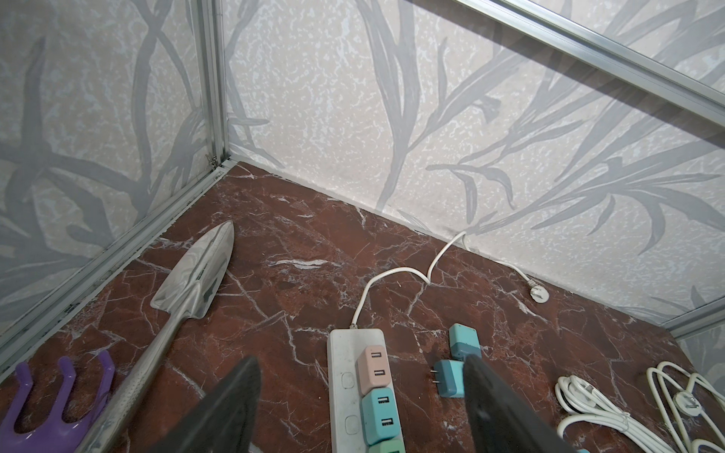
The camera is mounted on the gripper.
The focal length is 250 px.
State whether the metal trowel appears left or right of the gripper.
left
What distance along the pointing axis separates the jaws from the metal trowel?
approx. 20.0cm
